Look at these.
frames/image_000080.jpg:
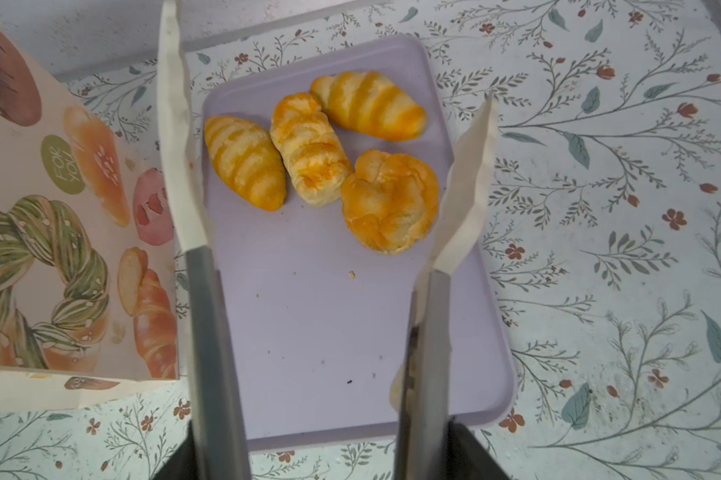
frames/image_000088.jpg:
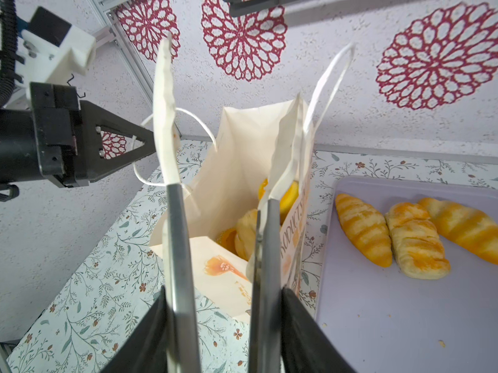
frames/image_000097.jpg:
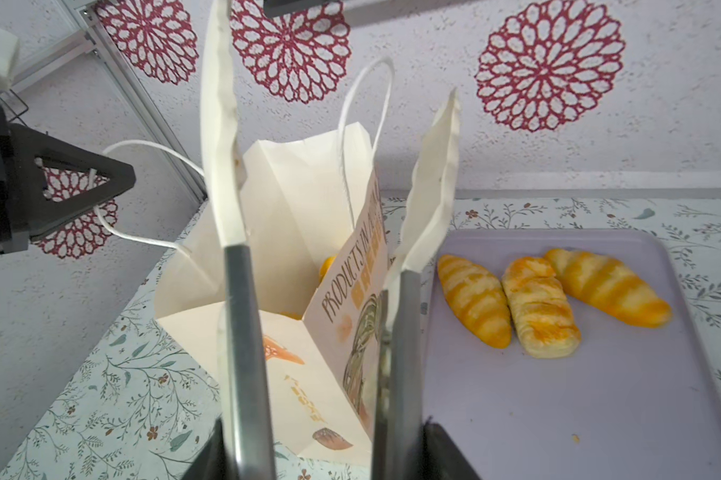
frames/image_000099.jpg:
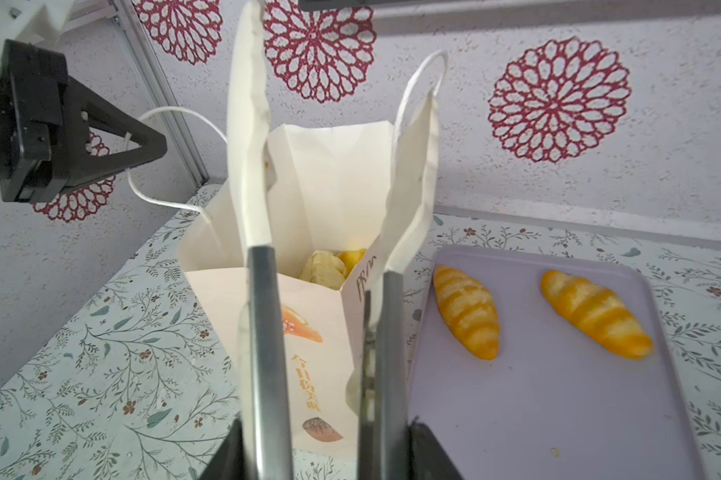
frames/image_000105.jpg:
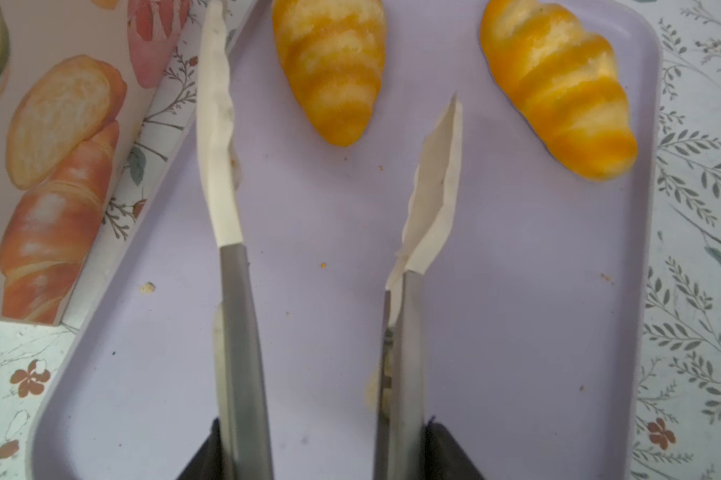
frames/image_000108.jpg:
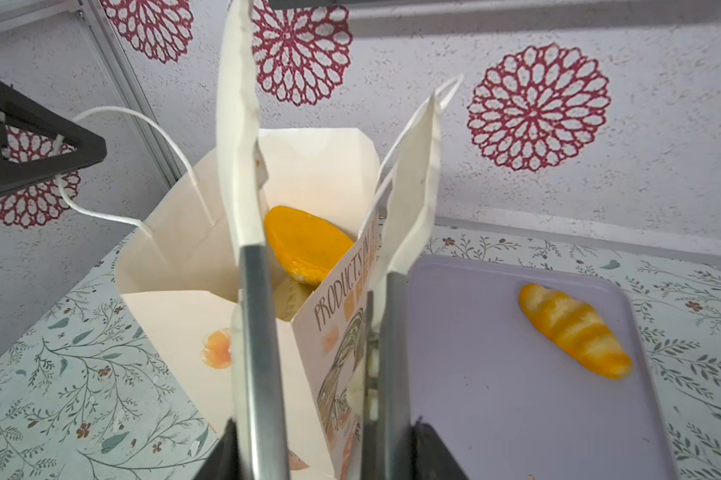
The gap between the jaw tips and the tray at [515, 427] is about 14.2 in.
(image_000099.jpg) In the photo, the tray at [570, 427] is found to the right of the gripper.
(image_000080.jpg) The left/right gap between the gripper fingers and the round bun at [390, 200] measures 2.0 in to the right.
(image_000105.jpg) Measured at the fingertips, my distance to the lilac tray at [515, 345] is 5.6 in.
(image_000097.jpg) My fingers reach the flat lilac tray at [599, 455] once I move 9.9 in to the right, 9.0 in down and 5.8 in forward.
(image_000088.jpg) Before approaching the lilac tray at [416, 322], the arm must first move 10.5 in to the right and 8.3 in down.
